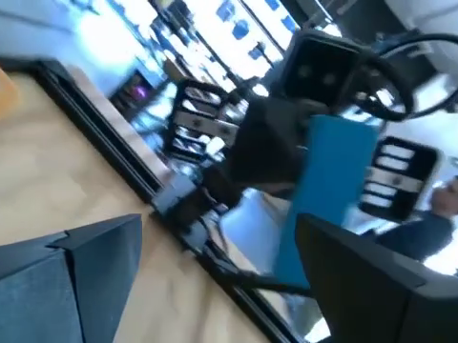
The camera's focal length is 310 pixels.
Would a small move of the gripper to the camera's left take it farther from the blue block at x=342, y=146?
yes

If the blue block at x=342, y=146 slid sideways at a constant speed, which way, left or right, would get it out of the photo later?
left

